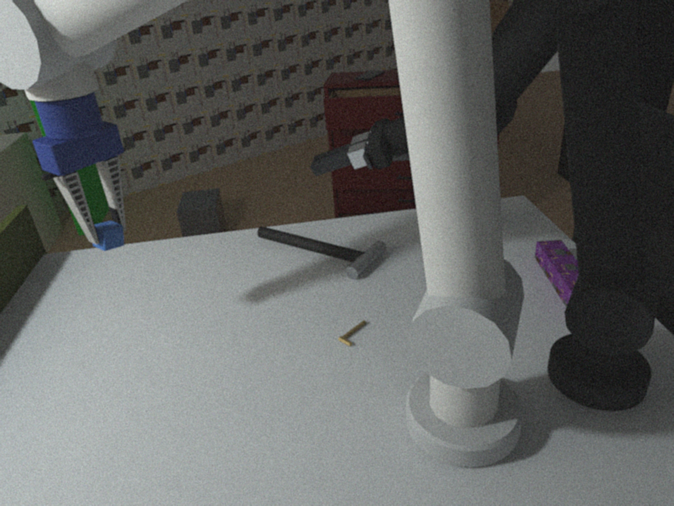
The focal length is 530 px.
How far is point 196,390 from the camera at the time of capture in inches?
29.79

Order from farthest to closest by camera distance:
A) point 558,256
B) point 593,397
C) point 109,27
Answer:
point 558,256
point 593,397
point 109,27

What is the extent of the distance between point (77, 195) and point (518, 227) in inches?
32.51

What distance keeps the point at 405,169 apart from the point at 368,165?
1607mm

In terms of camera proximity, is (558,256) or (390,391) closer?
(390,391)

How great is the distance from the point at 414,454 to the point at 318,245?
0.505m

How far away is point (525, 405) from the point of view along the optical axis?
0.688 metres

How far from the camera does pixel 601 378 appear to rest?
2.203 feet

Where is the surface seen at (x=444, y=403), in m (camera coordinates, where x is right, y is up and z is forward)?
(0.125, -0.175, 0.616)

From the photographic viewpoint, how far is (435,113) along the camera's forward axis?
449 millimetres

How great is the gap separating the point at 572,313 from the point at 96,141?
635 mm

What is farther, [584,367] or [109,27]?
[584,367]

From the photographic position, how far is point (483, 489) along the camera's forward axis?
588 mm

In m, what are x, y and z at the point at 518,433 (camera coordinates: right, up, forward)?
(0.215, -0.214, 0.627)

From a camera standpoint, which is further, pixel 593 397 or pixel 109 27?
pixel 593 397

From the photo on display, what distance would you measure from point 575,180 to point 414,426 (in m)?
0.338

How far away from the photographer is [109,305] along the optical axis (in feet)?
3.160

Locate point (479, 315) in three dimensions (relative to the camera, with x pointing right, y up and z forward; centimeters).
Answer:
(13.8, -6.1, 51.2)

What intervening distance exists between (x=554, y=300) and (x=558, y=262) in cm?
7.2

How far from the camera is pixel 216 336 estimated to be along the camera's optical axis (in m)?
0.860

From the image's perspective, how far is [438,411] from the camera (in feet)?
2.070

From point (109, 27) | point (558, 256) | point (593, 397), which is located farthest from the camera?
point (558, 256)

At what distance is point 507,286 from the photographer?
22.35 inches
